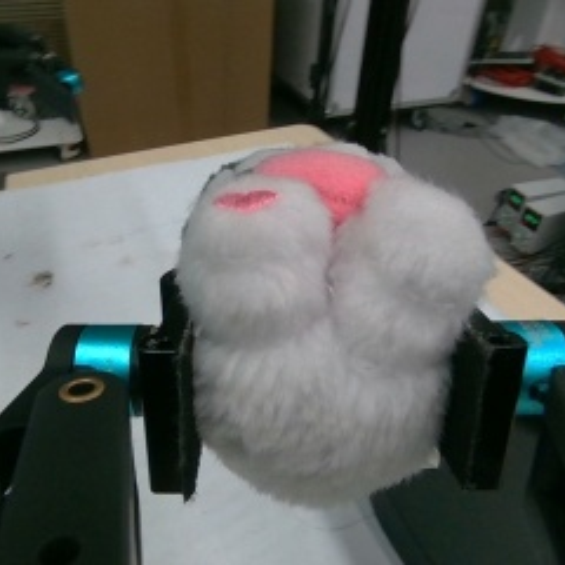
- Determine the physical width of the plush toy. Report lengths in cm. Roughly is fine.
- about 5 cm
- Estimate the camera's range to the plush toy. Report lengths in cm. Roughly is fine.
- about 8 cm
